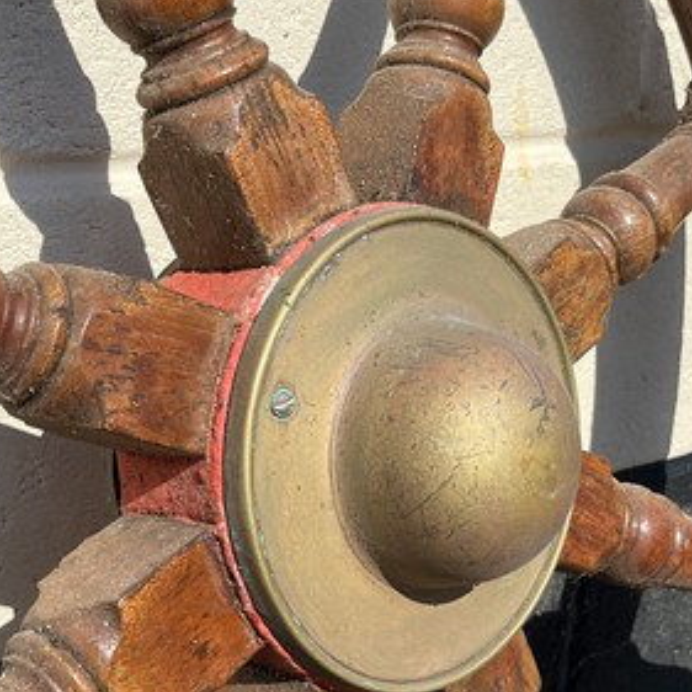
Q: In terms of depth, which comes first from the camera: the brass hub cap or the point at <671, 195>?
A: brass hub cap
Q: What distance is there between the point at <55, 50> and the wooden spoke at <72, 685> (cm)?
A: 30.6
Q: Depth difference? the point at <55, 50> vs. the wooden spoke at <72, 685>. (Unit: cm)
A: 15.2
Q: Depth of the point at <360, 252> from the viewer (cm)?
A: 101.2
